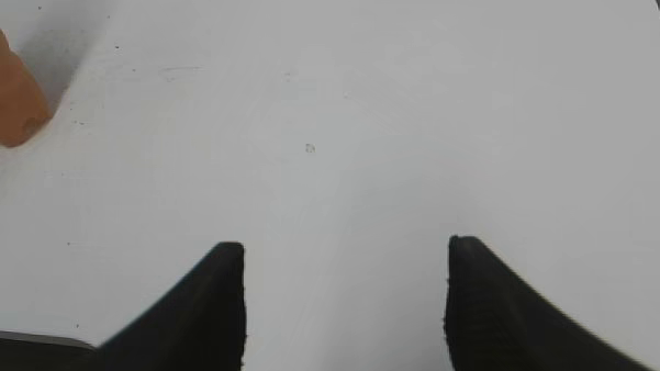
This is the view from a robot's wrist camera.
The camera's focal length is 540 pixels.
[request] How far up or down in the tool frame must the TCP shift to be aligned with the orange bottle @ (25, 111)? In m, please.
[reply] In gripper coordinates, the vertical correction needed to align with the orange bottle @ (25, 111) is 0.049 metres down.
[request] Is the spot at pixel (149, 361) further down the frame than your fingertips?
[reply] Yes.
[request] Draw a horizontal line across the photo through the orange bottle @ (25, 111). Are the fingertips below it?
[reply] Yes.
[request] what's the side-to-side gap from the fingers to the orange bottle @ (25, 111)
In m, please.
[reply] In the left-right direction, the orange bottle @ (25, 111) is displaced from the claw by 0.223 metres to the left.
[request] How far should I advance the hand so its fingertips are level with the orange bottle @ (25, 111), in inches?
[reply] The fingertips would draw even with the orange bottle @ (25, 111) after a forward move of 10.7 inches.
